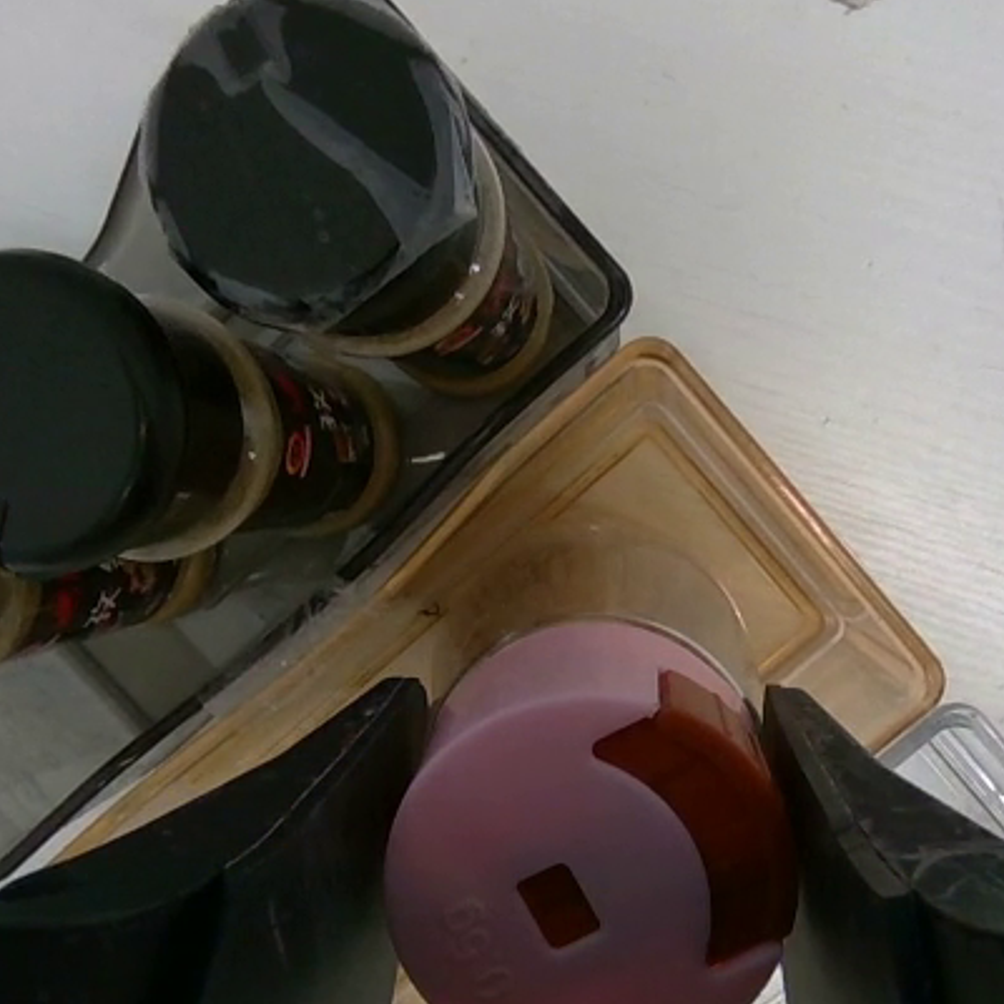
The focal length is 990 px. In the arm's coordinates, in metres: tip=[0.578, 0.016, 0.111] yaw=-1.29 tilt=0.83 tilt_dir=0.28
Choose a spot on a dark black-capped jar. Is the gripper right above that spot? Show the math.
Dark black-capped jar: at (325, 179)
Spot straight below the gripper: (595, 707)
Error right in the picture ≈ -0.032 m
Error up in the picture ≈ 0.069 m
Picture right, in the arm's axes = (cos(yaw), sin(yaw)) = (cos(-1.29), sin(-1.29)) = (0.277, -0.961)
Picture up, in the arm's axes = (-sin(yaw), cos(yaw)) = (0.961, 0.277)
Move = error right × picture right + error up × picture up = -0.032 × (0.277, -0.961) + 0.069 × (0.961, 0.277) = (0.057, 0.050) m
Goal = tip + move = (0.578, 0.016) + (0.057, 0.050) = (0.635, 0.066) m
Distance to move = √(0.057² + 0.050²) = 0.076 m
Lined up (within 0.02 m)? 0.076 ≥ 0.02, so no
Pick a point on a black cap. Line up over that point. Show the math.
Black cap: at (28, 417)
Spot straight below the gripper: (595, 707)
Error right in the picture ≈ -0.070 m
Error up in the picture ≈ 0.040 m
Picture right, in the arm's axes = (cos(yaw), sin(yaw)) = (cos(-1.29), sin(-1.29)) = (0.277, -0.961)
Picture up, in the arm's axes = (-sin(yaw), cos(yaw)) = (0.961, 0.277)
Move = error right × picture right + error up × picture up = -0.070 × (0.277, -0.961) + 0.040 × (0.961, 0.277) = (0.019, 0.078) m
Goal = tip + move = (0.578, 0.016) + (0.019, 0.078) = (0.597, 0.094) m
Distance to move = √(0.019² + 0.078²) = 0.080 m
Lined up before moving (within 0.02 m)? 0.080 ≥ 0.02, so no
